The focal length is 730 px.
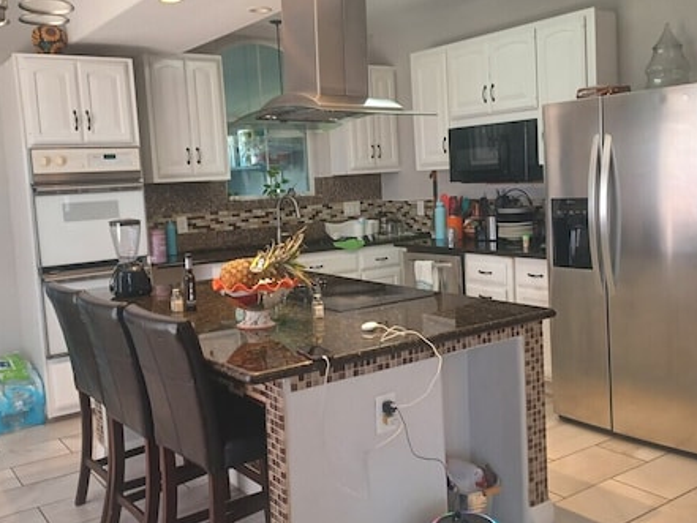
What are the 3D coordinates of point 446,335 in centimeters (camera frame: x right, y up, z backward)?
(32, -24, -237)

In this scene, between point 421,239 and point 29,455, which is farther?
point 421,239

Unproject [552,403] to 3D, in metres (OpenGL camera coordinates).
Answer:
(1.23, -0.85, -4.34)

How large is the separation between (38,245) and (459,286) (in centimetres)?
266

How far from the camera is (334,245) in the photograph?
5580 mm

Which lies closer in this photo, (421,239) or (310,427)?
(310,427)

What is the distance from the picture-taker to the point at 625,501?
3.06 meters

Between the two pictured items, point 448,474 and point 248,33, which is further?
point 248,33

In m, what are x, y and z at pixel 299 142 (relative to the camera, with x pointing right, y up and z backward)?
(-0.40, 0.98, -5.97)

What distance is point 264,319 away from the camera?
2.69 meters

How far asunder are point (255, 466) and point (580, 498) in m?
1.41

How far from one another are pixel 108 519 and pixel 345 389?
1.36m

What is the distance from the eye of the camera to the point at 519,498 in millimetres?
2761

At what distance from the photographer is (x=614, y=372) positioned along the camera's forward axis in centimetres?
370

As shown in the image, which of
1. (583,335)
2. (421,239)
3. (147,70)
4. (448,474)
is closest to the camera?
(448,474)

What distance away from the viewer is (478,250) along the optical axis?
4.70 meters

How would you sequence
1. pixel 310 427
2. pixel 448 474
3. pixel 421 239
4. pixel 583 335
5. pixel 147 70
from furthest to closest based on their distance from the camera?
pixel 421 239, pixel 147 70, pixel 583 335, pixel 448 474, pixel 310 427

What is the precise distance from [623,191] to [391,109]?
1.20m

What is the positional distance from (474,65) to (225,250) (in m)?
2.23

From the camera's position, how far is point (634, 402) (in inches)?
143

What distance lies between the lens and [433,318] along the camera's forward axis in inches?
103

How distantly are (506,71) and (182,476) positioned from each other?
125 inches

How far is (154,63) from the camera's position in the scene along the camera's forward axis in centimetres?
486
